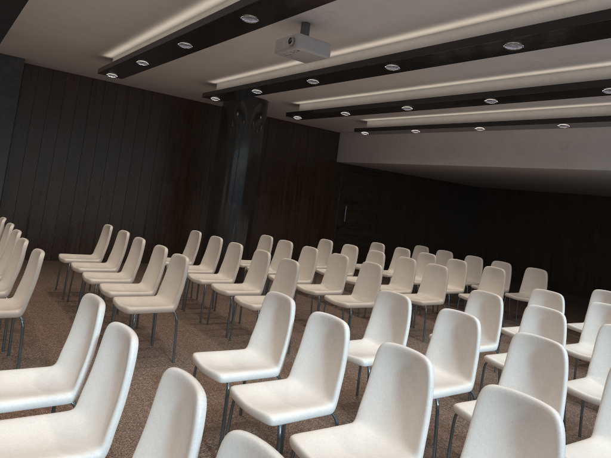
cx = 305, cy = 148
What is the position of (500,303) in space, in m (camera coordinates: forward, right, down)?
(4.78, 1.78, 1.42)

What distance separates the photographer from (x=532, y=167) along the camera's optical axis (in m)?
8.25

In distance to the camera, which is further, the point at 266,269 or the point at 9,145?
the point at 9,145

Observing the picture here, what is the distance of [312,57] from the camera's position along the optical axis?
4.77 metres

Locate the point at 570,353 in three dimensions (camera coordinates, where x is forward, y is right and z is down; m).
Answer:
(4.86, 2.46, 1.91)

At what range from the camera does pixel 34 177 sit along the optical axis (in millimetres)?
8552

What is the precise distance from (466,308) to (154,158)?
6525 mm

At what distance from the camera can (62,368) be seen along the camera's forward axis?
2864 millimetres

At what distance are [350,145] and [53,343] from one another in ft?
26.7

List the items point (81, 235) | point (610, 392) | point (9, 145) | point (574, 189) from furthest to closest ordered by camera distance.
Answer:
point (574, 189) > point (81, 235) > point (9, 145) > point (610, 392)

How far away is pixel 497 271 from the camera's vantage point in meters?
7.59

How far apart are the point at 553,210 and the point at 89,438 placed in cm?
1342

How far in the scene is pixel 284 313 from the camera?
3.53 meters

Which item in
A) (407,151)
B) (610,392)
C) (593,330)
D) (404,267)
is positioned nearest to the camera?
(610,392)

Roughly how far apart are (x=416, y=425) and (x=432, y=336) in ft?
4.96

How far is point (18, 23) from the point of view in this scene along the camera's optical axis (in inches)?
239

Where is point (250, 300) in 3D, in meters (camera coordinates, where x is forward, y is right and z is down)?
(5.34, -0.56, 1.56)

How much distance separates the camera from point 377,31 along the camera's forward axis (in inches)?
189

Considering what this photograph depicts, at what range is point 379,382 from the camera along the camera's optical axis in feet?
8.77

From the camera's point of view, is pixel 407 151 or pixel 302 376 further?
pixel 407 151

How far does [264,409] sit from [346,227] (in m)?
9.88

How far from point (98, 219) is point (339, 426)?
7.55 meters

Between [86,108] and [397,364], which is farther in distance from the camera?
[86,108]
